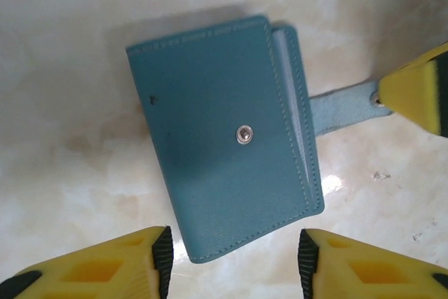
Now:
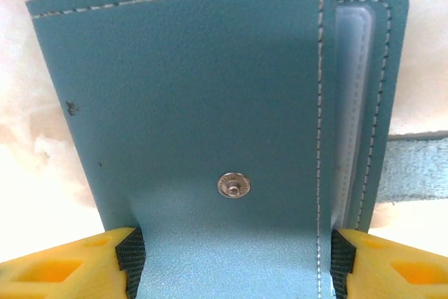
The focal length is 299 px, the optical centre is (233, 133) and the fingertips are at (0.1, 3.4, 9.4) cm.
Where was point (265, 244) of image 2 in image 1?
[268, 169]
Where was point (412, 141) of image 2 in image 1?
[320, 97]
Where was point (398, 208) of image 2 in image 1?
[327, 137]
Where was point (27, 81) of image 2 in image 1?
[100, 101]
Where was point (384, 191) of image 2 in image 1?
[317, 128]
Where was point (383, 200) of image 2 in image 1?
[318, 133]
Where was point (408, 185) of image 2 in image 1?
[327, 122]
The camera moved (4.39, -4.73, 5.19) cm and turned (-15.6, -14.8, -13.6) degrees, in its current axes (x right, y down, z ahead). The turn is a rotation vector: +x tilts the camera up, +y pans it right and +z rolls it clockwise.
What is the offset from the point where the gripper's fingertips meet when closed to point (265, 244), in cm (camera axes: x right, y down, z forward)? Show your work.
Same point in image 1: (268, 169)
Lens distortion: small
Corrected for the turn = (268, 169) rotated by (15.6, 14.8, 13.6) degrees = (350, 105)
Parallax in y = 105 - 244 = -139 px
Pixels from centre = 105 - 133 = -28 px
Depth = (focal length * move down - pixels from centre * move ahead) / parallax = (299 * (-4.73) - (-28) * 5.19) / (-139) = (-1414.27 - (-145.32)) / (-139) = -1268.95 / (-139) = 9.1 cm
Right of the camera = (x - centre x) * depth / focal length = (265 - 233) * 9.1 / 299 = 1.0 cm
Down from the camera = (y - centre y) * depth / focal length = (244 - 133) * 9.1 / 299 = 3.4 cm
From the fingertips = (right, down, depth) - fingertips = (1.0, 3.4, 9.1) - (0.1, 3.4, 9.4) = (0.9, 0.0, -0.3) cm
Would closing now pinch that exact spot? yes
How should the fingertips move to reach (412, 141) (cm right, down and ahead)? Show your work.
Same point in image 1: (320, 97)
Lens distortion: small
Corrected for the turn = (320, 97) rotated by (15.6, 14.8, 13.6) degrees = (441, 36)
Parallax in y = 36 - 141 = -105 px
Pixels from centre = 36 - 133 = -97 px
Depth = (focal length * move down - pixels from centre * move ahead) / parallax = (299 * (-4.73) - (-97) * 5.19) / (-105) = (-1414.27 - (-503.43)) / (-105) = -910.84 / (-105) = 8.7 cm
Right of the camera = (x - centre x) * depth / focal length = (412 - 233) * 8.7 / 299 = 5.2 cm
Down from the camera = (y - centre y) * depth / focal length = (141 - 133) * 8.7 / 299 = 0.2 cm
From the fingertips = (right, down, depth) - fingertips = (5.2, 0.2, 8.7) - (0.1, 3.4, 9.4) = (5.1, -3.2, -0.7) cm
Would closing now pinch that exact spot? no
